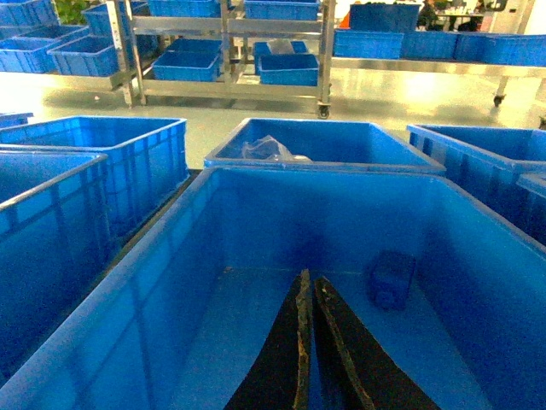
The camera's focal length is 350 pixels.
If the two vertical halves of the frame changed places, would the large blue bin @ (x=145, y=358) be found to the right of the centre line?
yes
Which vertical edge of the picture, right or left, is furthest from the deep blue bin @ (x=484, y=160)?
left
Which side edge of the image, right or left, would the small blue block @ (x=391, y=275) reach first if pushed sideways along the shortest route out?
right
